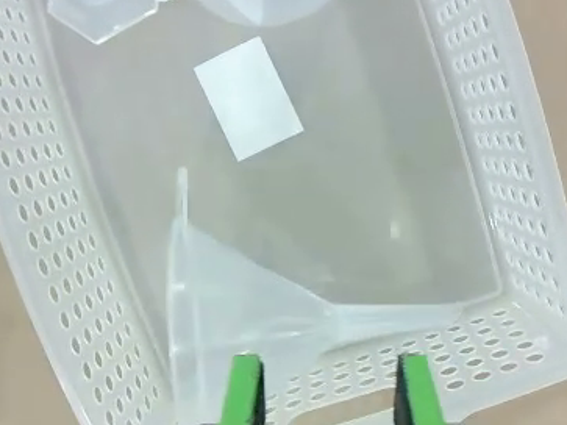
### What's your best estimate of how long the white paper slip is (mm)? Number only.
50

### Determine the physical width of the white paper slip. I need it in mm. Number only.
35

